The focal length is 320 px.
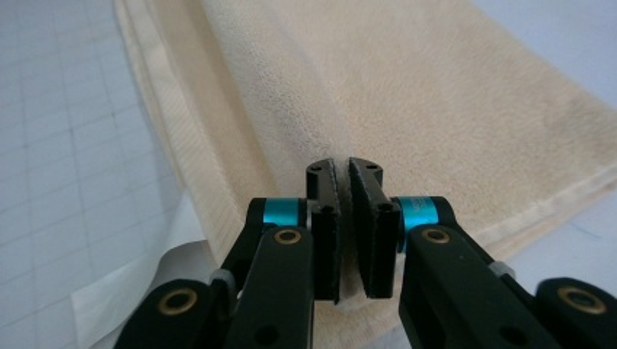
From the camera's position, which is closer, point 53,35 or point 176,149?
point 176,149

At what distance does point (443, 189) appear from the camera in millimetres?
151

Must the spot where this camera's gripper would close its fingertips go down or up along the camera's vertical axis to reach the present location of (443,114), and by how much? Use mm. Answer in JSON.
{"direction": "up", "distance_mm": 40}

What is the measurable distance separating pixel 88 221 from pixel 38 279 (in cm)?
3.0

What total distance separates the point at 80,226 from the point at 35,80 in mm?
123

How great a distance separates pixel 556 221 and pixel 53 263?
0.233 m

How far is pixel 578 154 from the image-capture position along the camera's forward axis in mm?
161

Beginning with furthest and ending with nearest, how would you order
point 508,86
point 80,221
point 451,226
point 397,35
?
1. point 397,35
2. point 508,86
3. point 80,221
4. point 451,226

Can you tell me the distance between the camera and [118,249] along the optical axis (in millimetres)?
145

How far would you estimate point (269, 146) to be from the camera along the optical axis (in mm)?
165

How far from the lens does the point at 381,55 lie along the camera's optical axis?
203mm

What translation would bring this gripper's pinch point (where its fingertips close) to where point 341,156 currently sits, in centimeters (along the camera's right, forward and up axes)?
(0.6, 3.3, 1.5)

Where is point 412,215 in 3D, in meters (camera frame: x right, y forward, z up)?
(0.027, 0.082, -0.011)

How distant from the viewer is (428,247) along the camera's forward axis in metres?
0.067

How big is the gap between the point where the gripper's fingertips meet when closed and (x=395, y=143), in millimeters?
71

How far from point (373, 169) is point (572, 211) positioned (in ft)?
0.368

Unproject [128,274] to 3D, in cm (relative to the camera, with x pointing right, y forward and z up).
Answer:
(-7.9, 13.9, -4.4)

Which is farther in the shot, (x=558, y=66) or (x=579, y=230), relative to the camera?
(x=558, y=66)

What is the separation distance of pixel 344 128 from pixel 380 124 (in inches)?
0.89

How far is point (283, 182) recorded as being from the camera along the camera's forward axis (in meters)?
0.156

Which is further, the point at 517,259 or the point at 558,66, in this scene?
the point at 558,66

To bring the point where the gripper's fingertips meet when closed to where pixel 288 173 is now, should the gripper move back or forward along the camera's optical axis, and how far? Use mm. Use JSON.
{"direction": "forward", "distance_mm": 41}

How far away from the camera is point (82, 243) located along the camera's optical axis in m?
0.147

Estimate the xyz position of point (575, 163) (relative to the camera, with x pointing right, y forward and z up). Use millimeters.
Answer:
(134, 157, 5)

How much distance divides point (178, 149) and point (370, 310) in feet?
0.410

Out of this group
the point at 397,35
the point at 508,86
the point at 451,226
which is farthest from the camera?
the point at 397,35

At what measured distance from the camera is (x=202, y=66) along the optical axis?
202 millimetres
